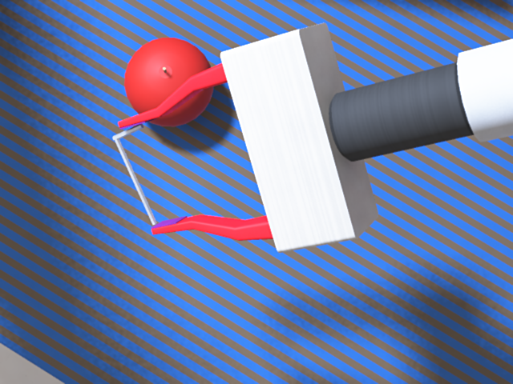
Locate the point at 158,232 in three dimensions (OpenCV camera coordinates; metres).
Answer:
(-0.062, 0.026, 0.575)

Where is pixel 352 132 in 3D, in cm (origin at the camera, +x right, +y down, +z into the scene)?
(5.3, -3.3, 49.7)

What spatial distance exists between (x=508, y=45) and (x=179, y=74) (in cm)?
34.3

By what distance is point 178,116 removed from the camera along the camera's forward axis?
762 mm

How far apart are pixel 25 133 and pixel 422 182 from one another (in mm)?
358

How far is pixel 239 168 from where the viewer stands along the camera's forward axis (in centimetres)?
80.8

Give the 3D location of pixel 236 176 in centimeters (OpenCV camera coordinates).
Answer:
(-1.8, -1.4, 80.7)

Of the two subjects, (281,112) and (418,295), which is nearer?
(281,112)

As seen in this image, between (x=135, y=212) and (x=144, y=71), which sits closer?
(x=144, y=71)

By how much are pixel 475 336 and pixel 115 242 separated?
0.326 metres

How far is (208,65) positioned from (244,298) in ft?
0.674

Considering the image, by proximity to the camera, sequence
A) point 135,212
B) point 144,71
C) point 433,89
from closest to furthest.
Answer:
point 433,89, point 144,71, point 135,212

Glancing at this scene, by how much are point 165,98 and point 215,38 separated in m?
0.104

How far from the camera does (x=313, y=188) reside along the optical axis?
0.508 metres

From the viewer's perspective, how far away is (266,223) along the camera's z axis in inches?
21.34

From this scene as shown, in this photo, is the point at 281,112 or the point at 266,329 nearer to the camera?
the point at 281,112

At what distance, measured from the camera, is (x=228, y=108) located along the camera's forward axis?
0.815 metres

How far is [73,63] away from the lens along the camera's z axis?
2.688 ft

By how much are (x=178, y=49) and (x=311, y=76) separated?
28.4 cm

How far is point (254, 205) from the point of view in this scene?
80.4cm

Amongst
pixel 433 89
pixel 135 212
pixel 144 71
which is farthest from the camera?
pixel 135 212

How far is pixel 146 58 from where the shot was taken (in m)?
0.753

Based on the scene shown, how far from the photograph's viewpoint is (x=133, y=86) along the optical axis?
756 mm
